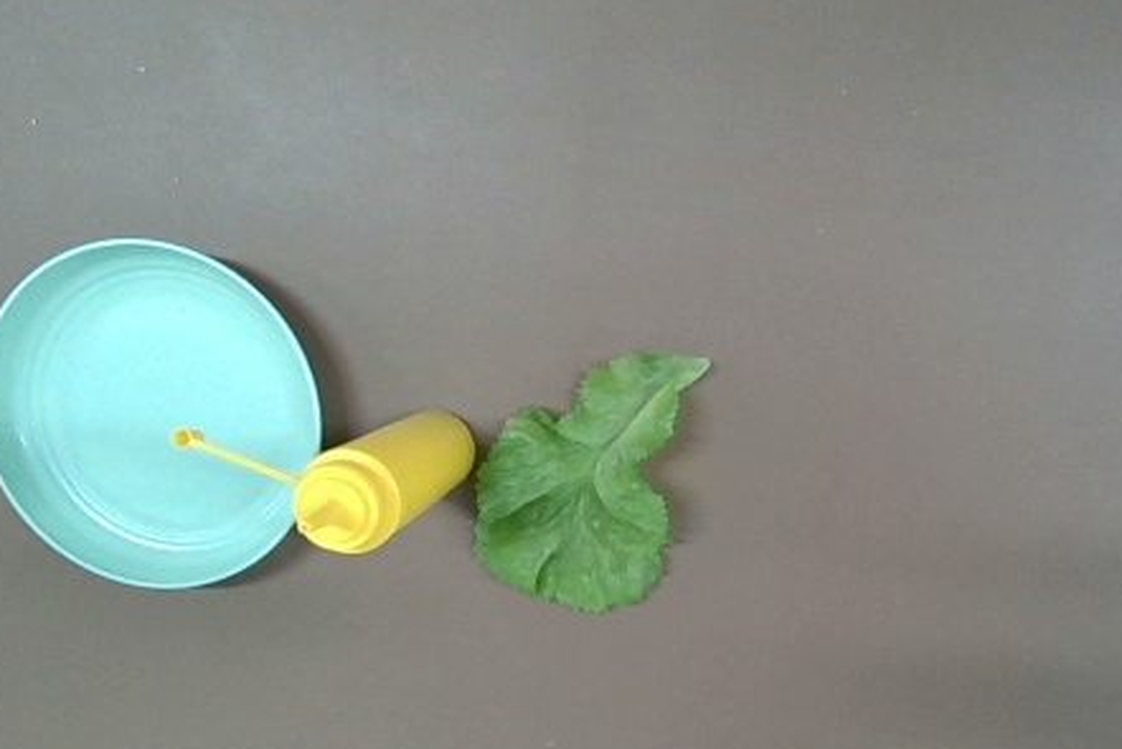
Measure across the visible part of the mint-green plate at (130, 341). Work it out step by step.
True size ~ 19.4 cm
Edge pixels: (89, 568), (202, 258)
Size in the image = sqrt((202 - 89)**2 + (568 - 258)**2) = 330 px
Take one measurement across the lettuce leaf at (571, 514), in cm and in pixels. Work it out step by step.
True size ~ 14.1 cm
Edge pixels: (552, 598), (607, 363)
Size in the image = sqrt((607 - 552)**2 + (598 - 363)**2) = 241 px
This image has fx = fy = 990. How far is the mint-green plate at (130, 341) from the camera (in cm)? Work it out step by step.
Depth = focal length * true size / size in the image = 990 * 19.4 / 330 = 58.2 cm
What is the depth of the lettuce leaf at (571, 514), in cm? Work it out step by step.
Depth = focal length * true size / size in the image = 990 * 14.1 / 241 = 57.9 cm
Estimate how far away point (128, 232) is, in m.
0.555
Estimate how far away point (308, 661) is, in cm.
59.7
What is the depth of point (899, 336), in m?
0.545
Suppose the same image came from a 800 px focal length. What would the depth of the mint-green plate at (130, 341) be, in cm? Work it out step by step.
Depth = focal length * true size / size in the image = 800 * 19.4 / 330 = 47.0 cm
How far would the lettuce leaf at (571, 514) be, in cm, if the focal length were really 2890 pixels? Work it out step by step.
Depth = focal length * true size / size in the image = 2890 * 14.1 / 241 = 169.1 cm
